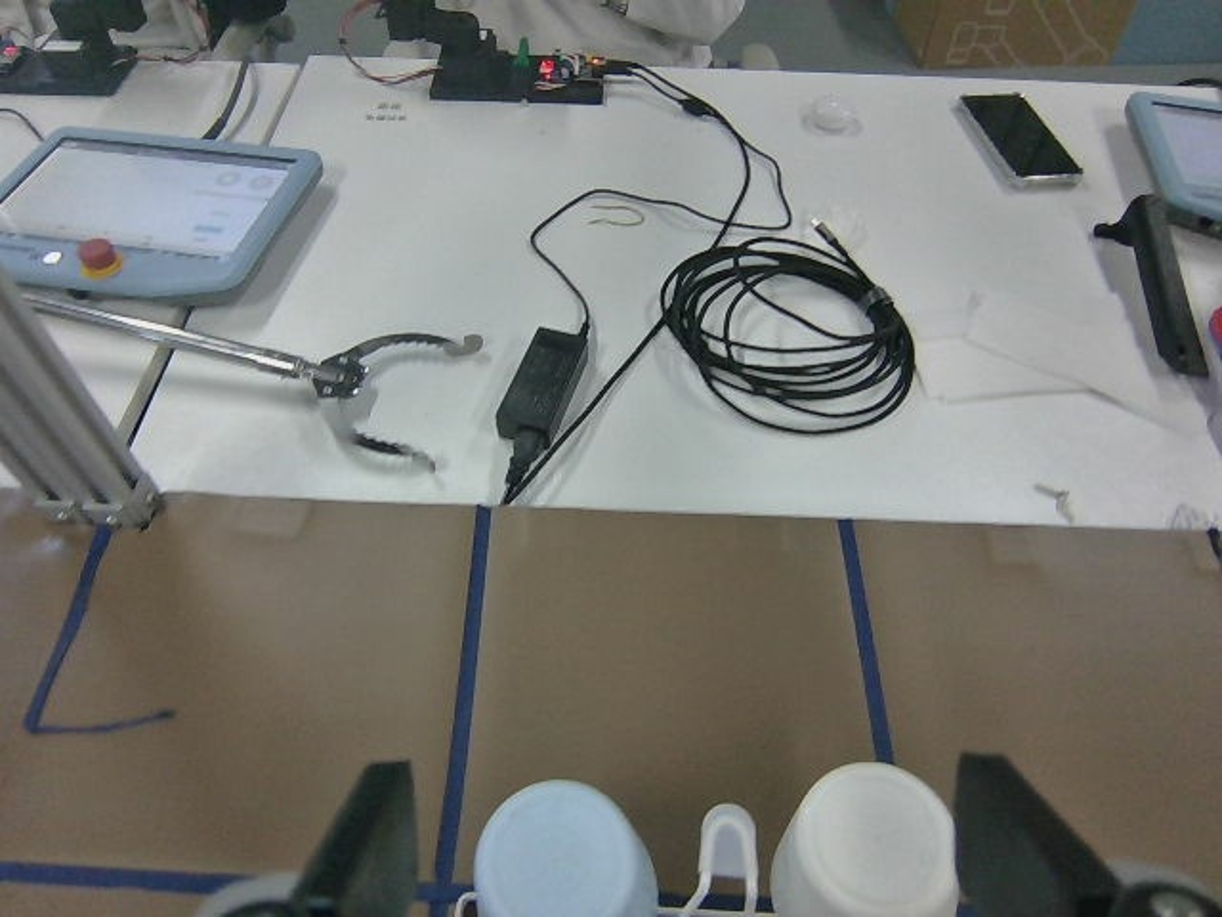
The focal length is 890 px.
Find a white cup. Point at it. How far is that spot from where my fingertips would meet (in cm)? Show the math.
Where the fingertips would meet: at (680, 778), depth ~ 16.0 cm
White cup: at (558, 851), depth ~ 31.0 cm
Forward = object depth - fingertip depth = 31.0 - 16.0 = 15.0 cm
Right of the fingertips ~ -3.1 cm
Down from the fingertips ~ 7.9 cm
Total distance = sqrt(forward**2 + right**2 + down**2) = sqrt(15.0**2 + (-3.1)**2 + 7.9**2) = 17.2 cm
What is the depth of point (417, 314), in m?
0.797
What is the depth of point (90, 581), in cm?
54.5
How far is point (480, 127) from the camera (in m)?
0.975
